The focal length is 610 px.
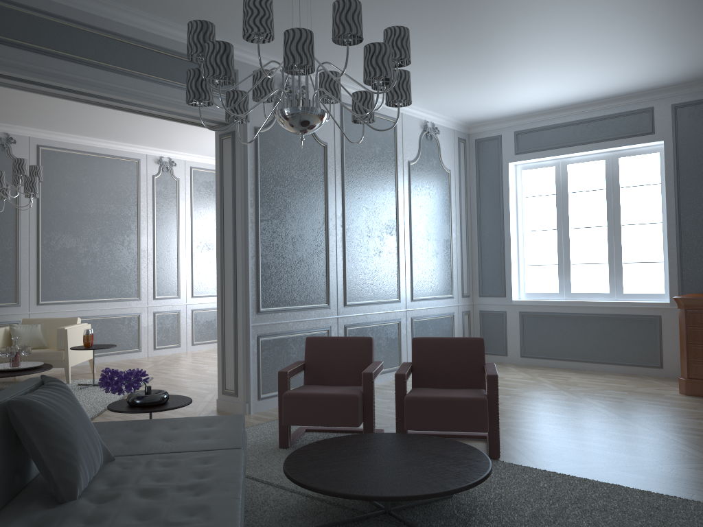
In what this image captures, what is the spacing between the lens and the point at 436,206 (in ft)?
21.7

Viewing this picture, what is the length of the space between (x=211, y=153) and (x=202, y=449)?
662 centimetres

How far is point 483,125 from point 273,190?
3232mm

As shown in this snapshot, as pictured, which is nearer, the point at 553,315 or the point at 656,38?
the point at 656,38

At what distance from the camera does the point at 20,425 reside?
179 centimetres

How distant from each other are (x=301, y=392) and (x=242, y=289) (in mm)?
1318

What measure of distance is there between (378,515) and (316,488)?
0.45 metres

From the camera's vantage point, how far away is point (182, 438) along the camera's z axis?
2518 millimetres

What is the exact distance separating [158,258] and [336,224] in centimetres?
367

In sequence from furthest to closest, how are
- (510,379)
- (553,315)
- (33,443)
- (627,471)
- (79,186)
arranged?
(79,186), (553,315), (510,379), (627,471), (33,443)

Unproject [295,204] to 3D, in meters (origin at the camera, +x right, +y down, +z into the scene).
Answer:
(-0.46, -0.39, 4.99)

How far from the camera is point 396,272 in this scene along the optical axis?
19.7 ft

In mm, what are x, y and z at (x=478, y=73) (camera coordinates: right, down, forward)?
(1092, -1550, 5246)

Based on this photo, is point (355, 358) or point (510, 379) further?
point (510, 379)

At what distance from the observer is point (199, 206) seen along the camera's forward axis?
28.3 ft

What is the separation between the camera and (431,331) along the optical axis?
21.1 ft

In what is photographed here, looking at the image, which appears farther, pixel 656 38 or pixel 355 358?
pixel 656 38

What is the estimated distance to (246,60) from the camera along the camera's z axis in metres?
4.65

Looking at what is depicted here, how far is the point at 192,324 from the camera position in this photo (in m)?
8.47

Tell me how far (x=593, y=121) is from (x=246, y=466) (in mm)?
4946

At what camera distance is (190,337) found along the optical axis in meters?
8.44

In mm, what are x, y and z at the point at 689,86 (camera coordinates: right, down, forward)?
(3139, -1549, 5652)

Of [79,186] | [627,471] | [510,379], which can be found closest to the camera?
[627,471]
